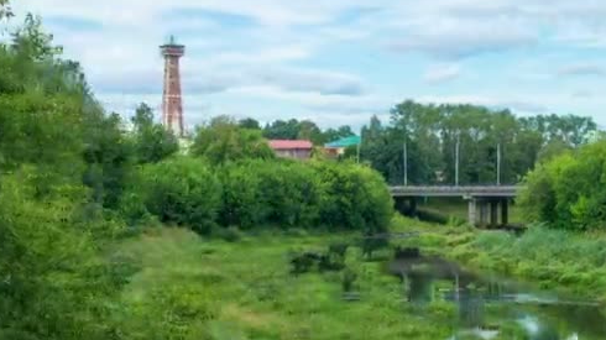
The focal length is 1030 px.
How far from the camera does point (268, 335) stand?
32.0 meters

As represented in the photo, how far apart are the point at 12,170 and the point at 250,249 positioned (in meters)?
52.3

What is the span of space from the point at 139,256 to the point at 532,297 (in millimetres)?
18281

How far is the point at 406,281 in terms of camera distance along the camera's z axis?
53.6m

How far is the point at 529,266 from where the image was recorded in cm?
5752

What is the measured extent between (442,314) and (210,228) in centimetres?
3427

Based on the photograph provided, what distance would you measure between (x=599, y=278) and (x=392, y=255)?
20671 mm

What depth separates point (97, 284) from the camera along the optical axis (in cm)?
1762

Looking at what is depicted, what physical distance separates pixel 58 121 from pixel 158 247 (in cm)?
3581

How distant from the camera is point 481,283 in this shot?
53.0 meters

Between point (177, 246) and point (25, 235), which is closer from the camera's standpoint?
point (25, 235)

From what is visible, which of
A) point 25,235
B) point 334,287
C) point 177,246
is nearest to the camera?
point 25,235

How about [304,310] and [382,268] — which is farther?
[382,268]

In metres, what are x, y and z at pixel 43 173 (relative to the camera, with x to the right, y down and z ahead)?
(-4.67, 0.07, 18.58)

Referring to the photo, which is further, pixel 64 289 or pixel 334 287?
pixel 334 287

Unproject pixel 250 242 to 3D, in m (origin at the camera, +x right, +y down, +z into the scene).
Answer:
(-3.71, 5.15, 72.52)

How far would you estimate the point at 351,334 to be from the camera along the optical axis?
33.4 m

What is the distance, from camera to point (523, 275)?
56505 mm

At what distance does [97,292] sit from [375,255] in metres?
51.7

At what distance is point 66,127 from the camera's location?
18880 mm

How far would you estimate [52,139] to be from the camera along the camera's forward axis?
16487mm

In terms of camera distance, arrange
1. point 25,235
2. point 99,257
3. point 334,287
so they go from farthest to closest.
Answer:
point 334,287 → point 99,257 → point 25,235

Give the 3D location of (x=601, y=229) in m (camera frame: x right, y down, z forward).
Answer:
(21.82, 4.34, 74.64)
